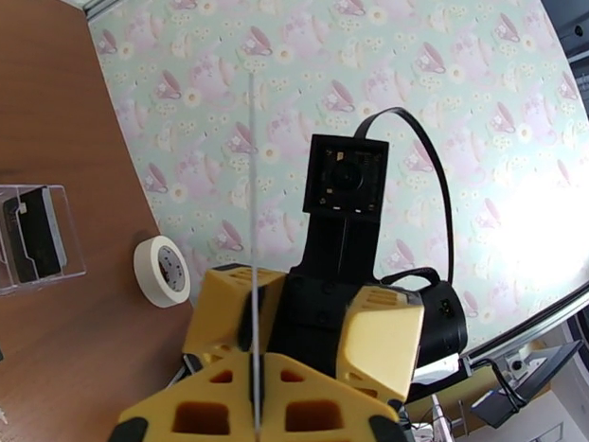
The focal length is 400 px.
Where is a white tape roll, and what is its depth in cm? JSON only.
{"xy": [153, 263], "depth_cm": 58.4}
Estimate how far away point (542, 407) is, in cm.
206.8
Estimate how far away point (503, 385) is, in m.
0.470
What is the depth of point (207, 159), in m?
0.771
